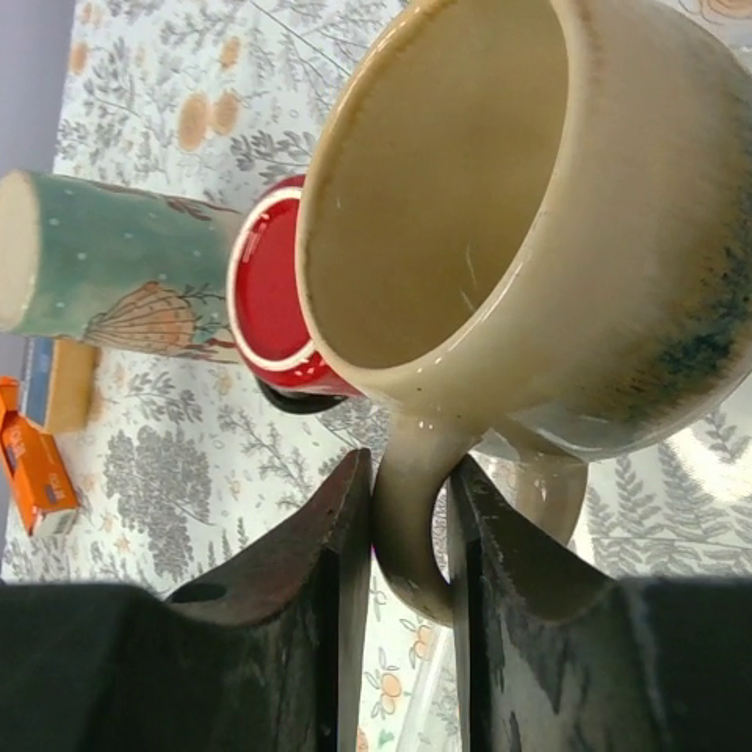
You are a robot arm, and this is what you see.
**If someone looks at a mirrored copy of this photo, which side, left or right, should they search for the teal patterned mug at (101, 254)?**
Right

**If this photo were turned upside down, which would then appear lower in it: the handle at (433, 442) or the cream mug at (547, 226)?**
The cream mug

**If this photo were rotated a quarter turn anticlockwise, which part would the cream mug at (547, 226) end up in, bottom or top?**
Top

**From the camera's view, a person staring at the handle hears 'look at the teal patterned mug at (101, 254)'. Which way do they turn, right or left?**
Left

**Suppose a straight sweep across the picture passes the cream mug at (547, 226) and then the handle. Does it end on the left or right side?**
Left

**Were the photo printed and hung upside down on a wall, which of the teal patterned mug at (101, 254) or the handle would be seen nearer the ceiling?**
The handle

